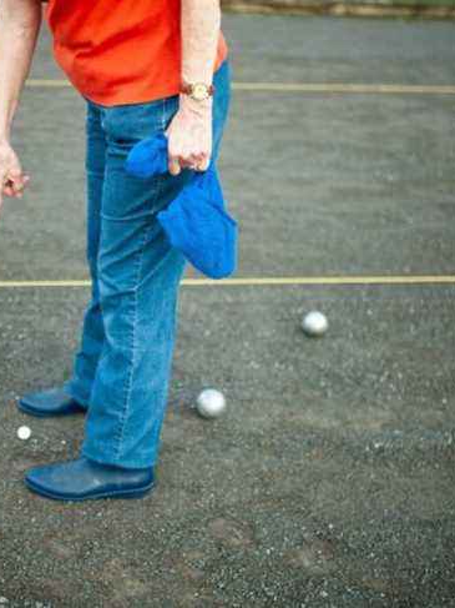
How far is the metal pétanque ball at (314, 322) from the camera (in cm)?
379.3
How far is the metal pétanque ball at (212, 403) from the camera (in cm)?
318.8
